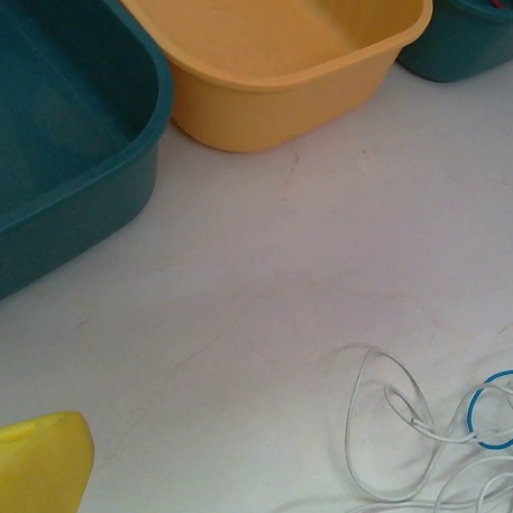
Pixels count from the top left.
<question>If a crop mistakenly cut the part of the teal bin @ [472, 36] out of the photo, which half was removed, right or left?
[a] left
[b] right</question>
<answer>b</answer>
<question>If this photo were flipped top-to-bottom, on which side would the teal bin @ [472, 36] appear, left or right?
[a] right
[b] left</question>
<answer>a</answer>
